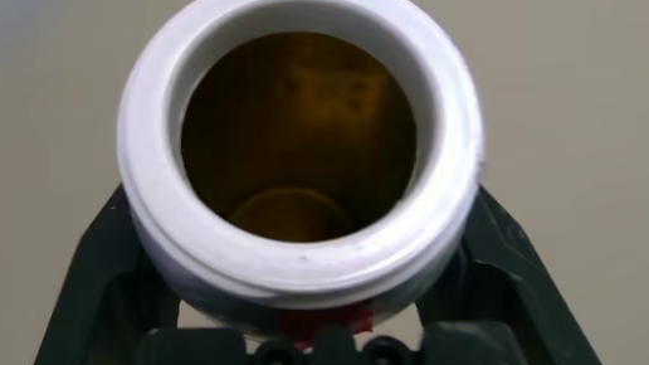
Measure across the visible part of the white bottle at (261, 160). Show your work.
Actual span ≈ 5.4 cm
Opposite edges: (125, 184), (481, 122)
Span in the image = √((481 − 125)² + (184 − 122)²) = 361 px
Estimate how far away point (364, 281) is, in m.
0.065
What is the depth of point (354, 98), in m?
0.099
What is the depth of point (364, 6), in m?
0.084
